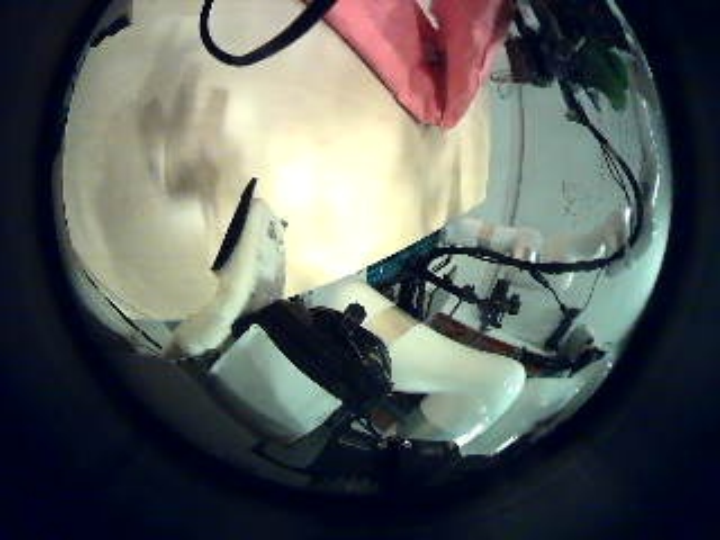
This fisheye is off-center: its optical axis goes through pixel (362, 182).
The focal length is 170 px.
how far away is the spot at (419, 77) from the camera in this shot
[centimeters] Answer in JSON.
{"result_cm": 25.3}
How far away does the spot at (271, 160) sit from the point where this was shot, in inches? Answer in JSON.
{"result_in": 6.0}
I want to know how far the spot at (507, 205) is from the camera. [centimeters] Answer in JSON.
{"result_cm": 96.0}
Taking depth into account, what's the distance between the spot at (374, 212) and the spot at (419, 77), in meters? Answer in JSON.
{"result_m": 0.237}
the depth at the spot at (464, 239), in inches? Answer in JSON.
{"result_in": 18.5}
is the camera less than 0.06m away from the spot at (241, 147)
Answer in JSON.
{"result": false}
